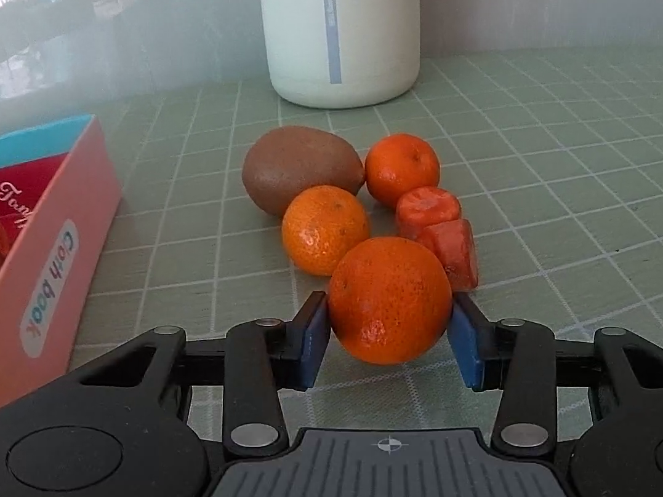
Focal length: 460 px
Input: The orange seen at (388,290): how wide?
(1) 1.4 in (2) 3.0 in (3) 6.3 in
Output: 1
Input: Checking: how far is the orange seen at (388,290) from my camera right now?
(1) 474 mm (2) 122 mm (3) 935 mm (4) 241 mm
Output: 2
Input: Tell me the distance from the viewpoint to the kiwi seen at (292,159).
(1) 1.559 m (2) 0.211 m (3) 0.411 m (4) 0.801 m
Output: 2
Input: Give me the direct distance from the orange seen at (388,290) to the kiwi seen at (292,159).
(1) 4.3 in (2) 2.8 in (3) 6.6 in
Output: 1
